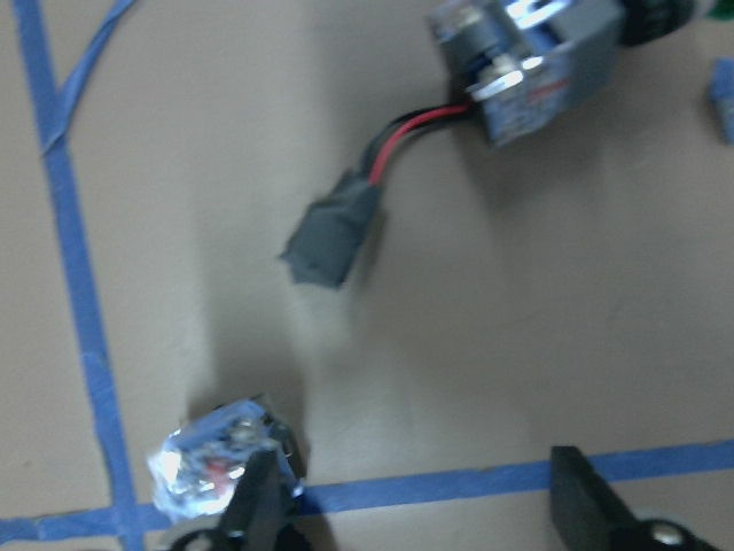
Give me the range from the camera to the spot at pixel x=396, y=270. Measure in cm. No need to be exact. Approx. 17 cm.
Give me the depth of the spot at pixel x=362, y=475. Measure in cm. No need to be exact. Approx. 18 cm.
Tell me the distance between the spot at pixel x=327, y=246 and the spot at pixel x=362, y=475. Measure in cm. No need to be exact. Approx. 8 cm.
The spot at pixel x=508, y=342 is how far from the camera (cm)? No need to be exact. Approx. 17 cm.
How far into the scene is the spot at pixel x=410, y=246, counting from the camera (cm)? No need to be exact. Approx. 17 cm.
